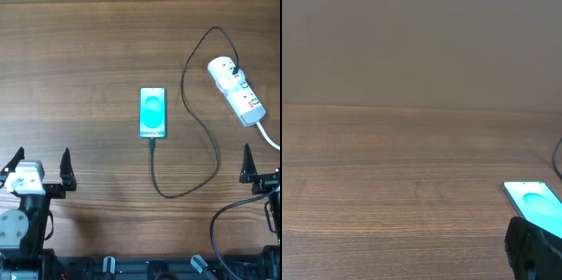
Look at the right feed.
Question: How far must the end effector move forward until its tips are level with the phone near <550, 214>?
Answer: 7.4 inches

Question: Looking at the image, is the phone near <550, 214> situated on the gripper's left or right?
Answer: Right

